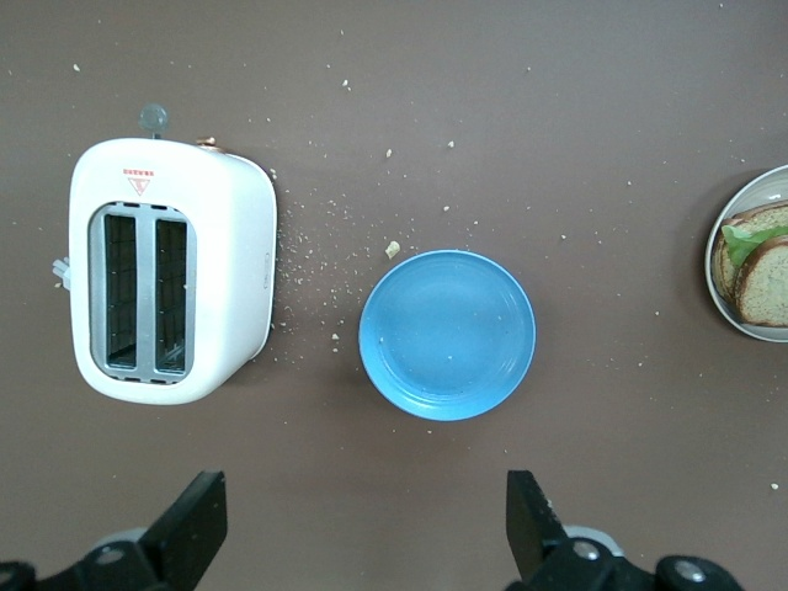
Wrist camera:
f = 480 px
The blue plate at (447, 333) lies ahead of the gripper tips, along the gripper axis, by 40 centimetres.
The side of the gripper that the blue plate at (447, 333) is on is the right.
